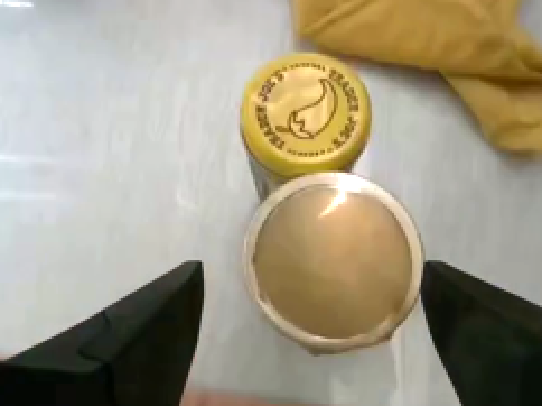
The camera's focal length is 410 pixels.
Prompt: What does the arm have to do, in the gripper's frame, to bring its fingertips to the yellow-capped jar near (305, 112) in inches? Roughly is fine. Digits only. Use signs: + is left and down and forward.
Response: +0, -2, +2

